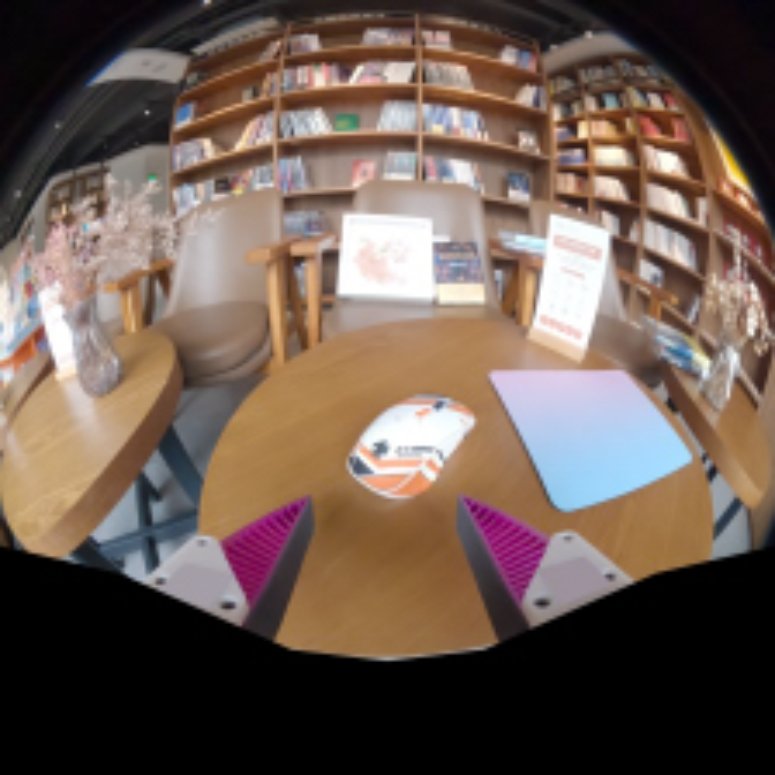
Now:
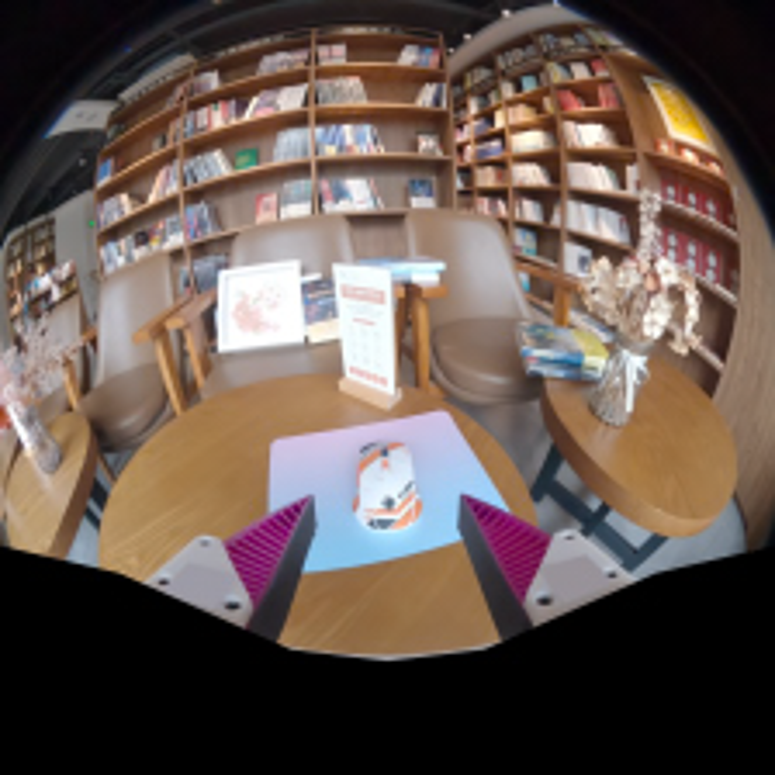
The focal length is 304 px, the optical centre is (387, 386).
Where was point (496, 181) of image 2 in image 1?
[576, 189]
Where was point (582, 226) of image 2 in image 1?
[657, 246]
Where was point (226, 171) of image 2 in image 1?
[326, 130]
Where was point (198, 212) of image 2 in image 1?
[292, 166]
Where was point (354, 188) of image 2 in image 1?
[458, 169]
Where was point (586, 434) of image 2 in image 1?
[703, 412]
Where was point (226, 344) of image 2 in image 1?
[346, 288]
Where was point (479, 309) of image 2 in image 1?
hidden
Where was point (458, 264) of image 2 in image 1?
hidden
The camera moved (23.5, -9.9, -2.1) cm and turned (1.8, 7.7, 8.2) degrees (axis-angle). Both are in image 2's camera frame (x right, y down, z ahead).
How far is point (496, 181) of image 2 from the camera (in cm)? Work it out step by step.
Match in image 1: (576, 189)
Lens distortion: too large to triangulate
Estimated depth ≈ 257.5 cm
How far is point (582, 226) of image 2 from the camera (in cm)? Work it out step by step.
Match in image 1: (657, 246)
Lens distortion: too large to triangulate
Estimated depth ≈ 164.2 cm
